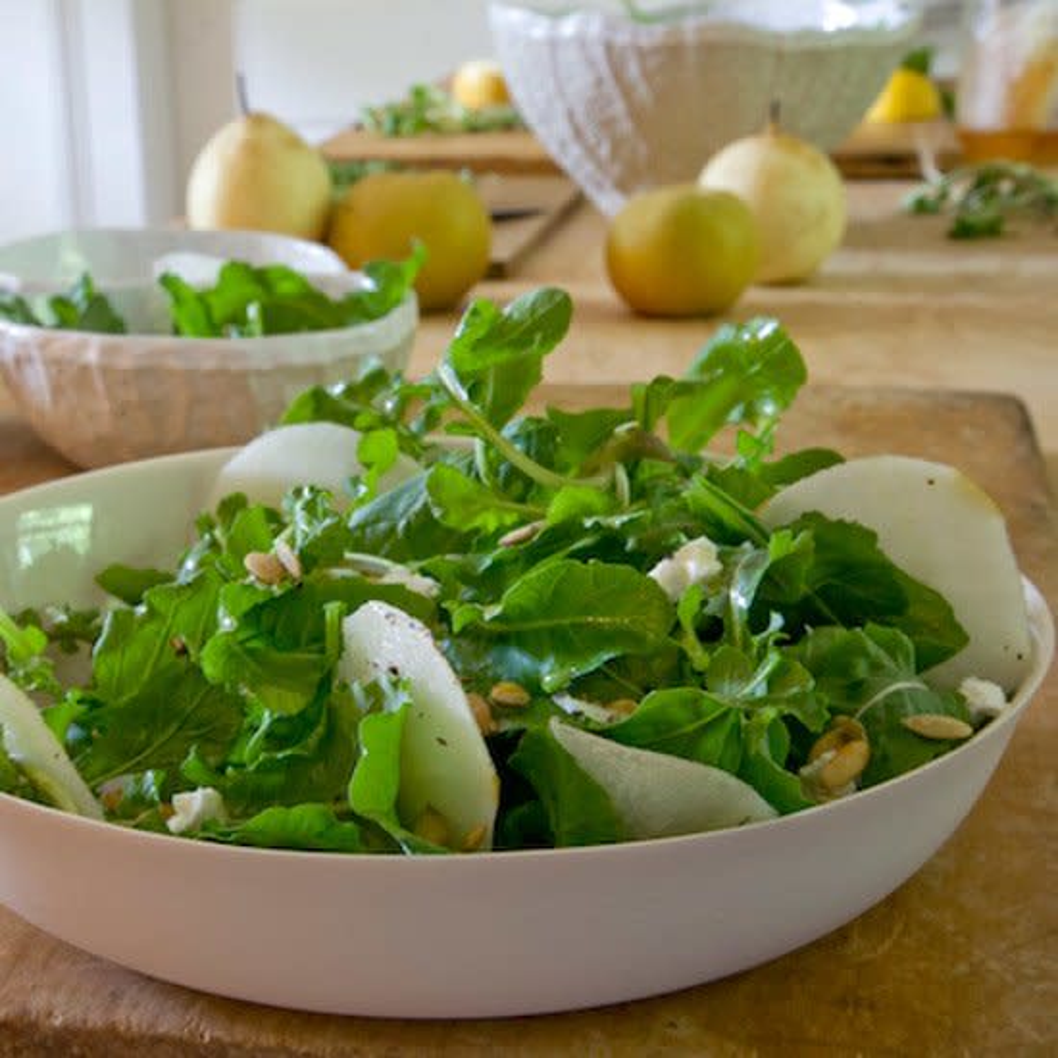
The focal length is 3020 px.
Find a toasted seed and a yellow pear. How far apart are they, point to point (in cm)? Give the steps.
Toasted seed: at (937, 726), depth: about 86.7 cm
Yellow pear: at (260, 181), depth: about 161.0 cm
Offset in the image plane: about 35.6 cm
Depth offset = 161.0 - 86.7 = 74.3 cm
Total distance = sqrt(offset in the image plane^2 + depth offset^2) = sqrt(35.6^2 + 74.3^2) = 82.4 cm
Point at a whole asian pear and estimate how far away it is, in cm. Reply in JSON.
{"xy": [418, 222], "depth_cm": 156.0}
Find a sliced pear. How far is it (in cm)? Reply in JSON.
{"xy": [932, 551], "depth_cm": 92.0}
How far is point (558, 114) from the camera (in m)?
1.786
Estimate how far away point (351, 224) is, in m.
1.584
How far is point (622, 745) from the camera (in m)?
0.834
